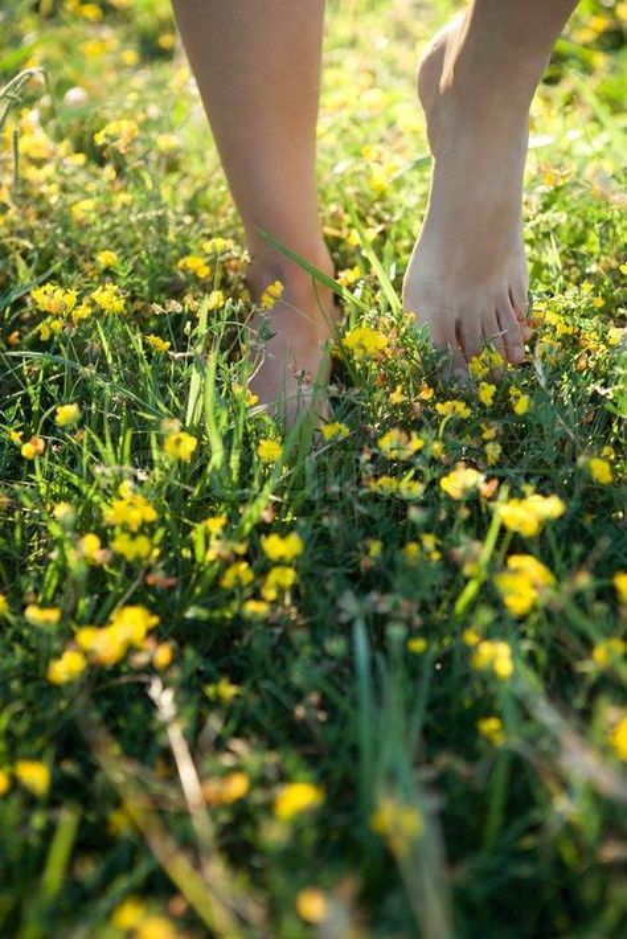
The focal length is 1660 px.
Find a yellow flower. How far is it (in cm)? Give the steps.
Position in the image: (531, 513)
Opposite edges: (501, 520), (565, 505)
Size in pixels = √((565 − 501)² + (520 − 505)²) = 66 px
True size ≈ 3.2 cm
Depth = focal length × true size / size in pixels = 1660 × 3.2 / 66 = 80.5 cm
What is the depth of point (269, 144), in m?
1.07
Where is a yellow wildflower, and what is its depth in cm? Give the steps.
Position in the image: (397, 824)
Opposite edges: (380, 800), (412, 844)
Size in pixels = √((412 − 380)² + (844 − 800)²) = 54 px
True size ≈ 2.2 cm
Depth = focal length × true size / size in pixels = 1660 × 2.2 / 54 = 67.6 cm
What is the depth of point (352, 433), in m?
0.98
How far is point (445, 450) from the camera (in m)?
0.95
